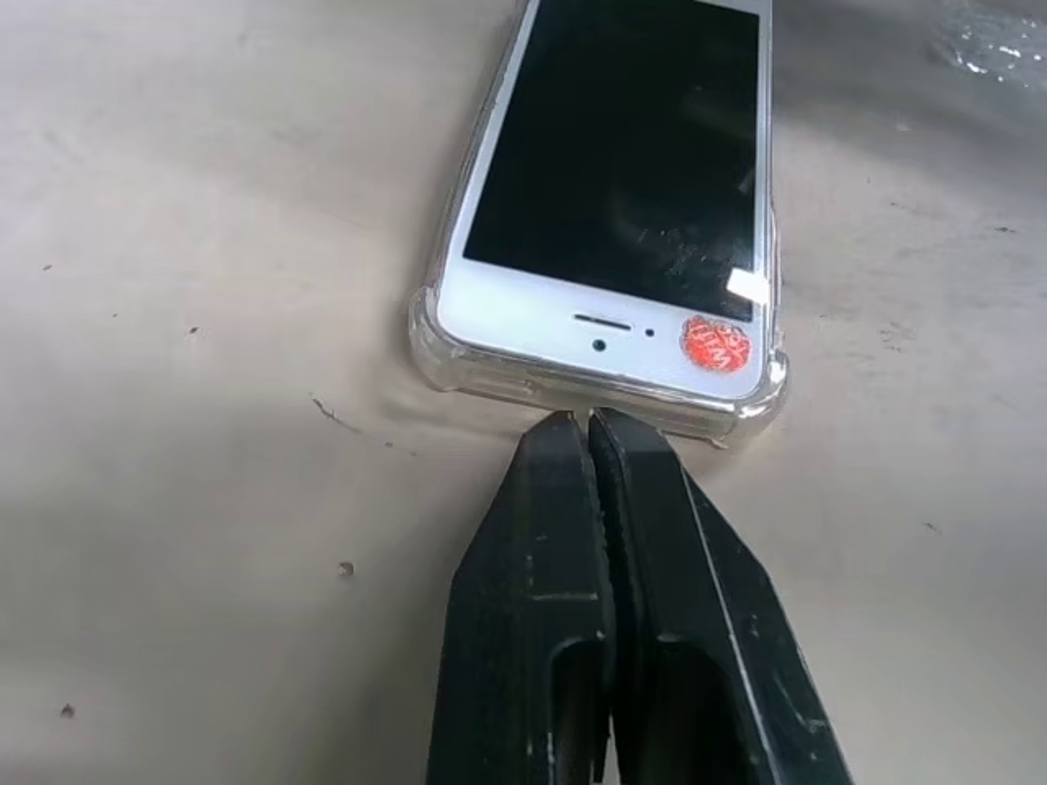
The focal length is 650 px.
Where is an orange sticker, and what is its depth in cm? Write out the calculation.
Pixel: (717, 347)
Edges: (683, 337), (748, 354)
Size in pixels = √((748 - 683)² + (354 - 337)²) = 67 px
Real size ≈ 1.1 cm
Distance from the camera = focal length · real size / size in pixels = 650 · 1.1 / 67 = 10.7 cm
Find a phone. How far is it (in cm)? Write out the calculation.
Pixel: (609, 241)
Edges: (462, 200), (769, 200)
Size in pixels = 769 - 462 = 307 px
Real size ≈ 5.9 cm
Distance from the camera = focal length · real size / size in pixels = 650 · 5.9 / 307 = 12.5 cm
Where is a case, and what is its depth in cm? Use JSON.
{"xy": [452, 363], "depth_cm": 10.4}
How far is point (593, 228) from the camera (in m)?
0.117
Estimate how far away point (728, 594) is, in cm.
6.1
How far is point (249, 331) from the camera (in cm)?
11.1
